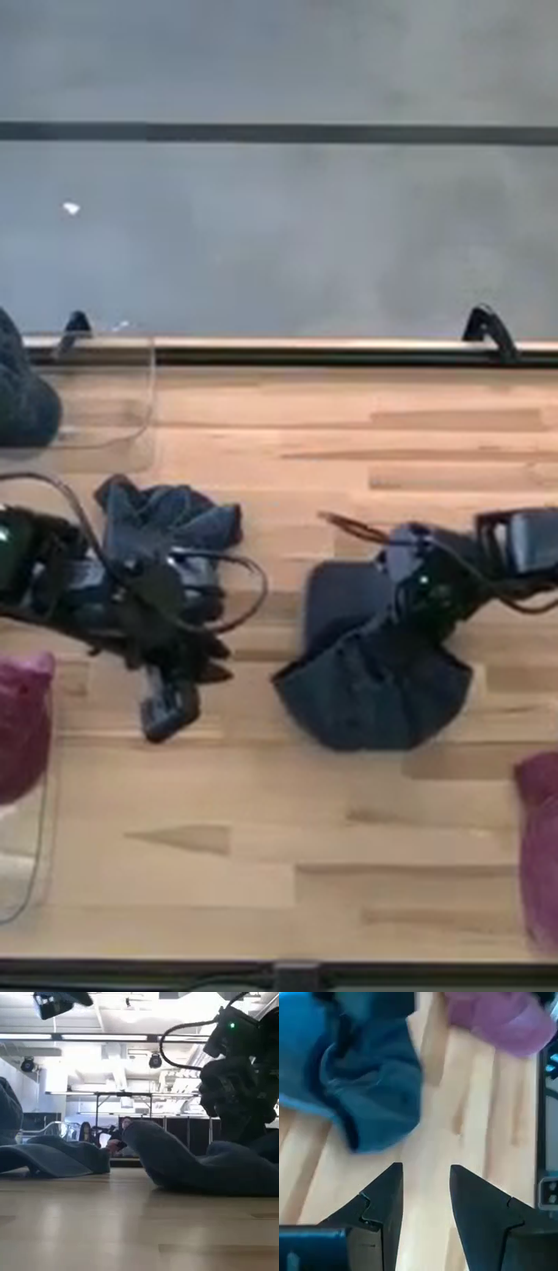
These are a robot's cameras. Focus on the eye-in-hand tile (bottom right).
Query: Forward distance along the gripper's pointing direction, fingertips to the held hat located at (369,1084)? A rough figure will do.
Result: Approx. 21 centimeters.
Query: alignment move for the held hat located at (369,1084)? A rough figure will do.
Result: Left by 6 centimeters, up by 1 centimeter.
